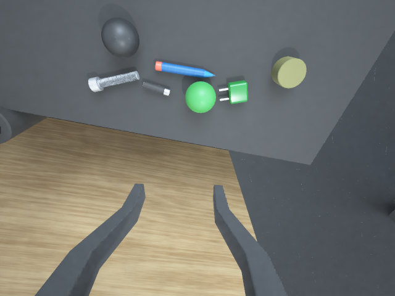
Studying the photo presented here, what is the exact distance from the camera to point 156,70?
366 mm

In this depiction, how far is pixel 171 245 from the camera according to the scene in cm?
60.8

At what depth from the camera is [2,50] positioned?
1.122ft

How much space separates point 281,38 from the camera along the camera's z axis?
1.131ft

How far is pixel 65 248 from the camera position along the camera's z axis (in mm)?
533

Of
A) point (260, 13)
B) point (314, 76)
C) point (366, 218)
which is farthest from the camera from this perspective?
point (366, 218)

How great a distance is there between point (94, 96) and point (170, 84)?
152 millimetres

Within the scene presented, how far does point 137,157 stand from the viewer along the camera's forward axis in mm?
956

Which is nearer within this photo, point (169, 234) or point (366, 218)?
point (169, 234)

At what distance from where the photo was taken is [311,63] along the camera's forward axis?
0.367m

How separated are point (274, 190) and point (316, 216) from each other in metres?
0.492

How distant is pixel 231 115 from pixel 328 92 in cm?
19.9

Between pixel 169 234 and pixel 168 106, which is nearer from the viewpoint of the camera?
pixel 168 106

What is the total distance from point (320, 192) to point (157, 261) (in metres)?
1.334

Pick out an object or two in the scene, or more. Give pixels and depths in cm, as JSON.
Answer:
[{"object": "bolt", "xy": [112, 81], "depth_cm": 35.5}, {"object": "charger", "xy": [236, 92], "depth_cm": 36.8}, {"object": "ball", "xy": [200, 97], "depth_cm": 33.7}, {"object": "battery", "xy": [156, 88], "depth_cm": 36.9}, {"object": "cylinder", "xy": [289, 72], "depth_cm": 34.3}, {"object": "marker", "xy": [182, 69], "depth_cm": 35.2}]

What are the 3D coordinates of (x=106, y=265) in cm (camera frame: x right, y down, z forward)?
(-24.1, 31.2, 52.1)

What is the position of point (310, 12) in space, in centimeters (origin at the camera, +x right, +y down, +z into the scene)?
(18.7, -22.6, 32.6)

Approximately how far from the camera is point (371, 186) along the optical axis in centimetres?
141.7
